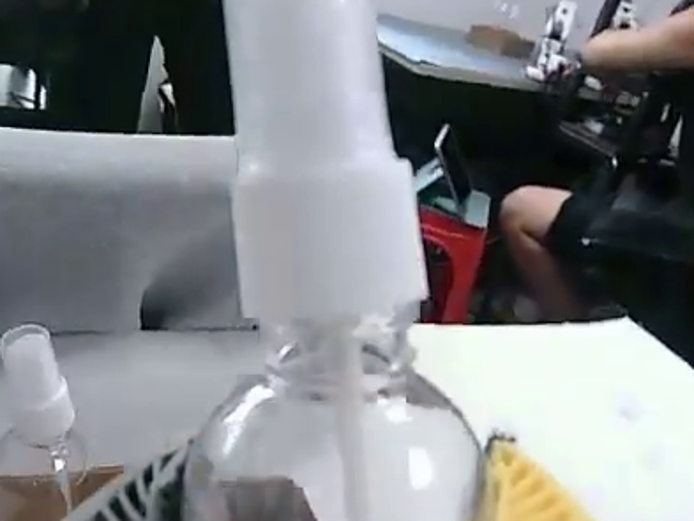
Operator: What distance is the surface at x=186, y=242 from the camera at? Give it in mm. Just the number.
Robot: 483
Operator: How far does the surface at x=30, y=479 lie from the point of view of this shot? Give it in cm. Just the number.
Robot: 31.8
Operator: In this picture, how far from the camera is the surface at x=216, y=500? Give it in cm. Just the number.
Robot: 10.3
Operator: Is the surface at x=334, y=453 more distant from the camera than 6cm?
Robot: yes
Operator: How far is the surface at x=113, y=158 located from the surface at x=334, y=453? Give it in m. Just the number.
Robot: 0.373
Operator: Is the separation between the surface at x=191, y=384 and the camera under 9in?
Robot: no
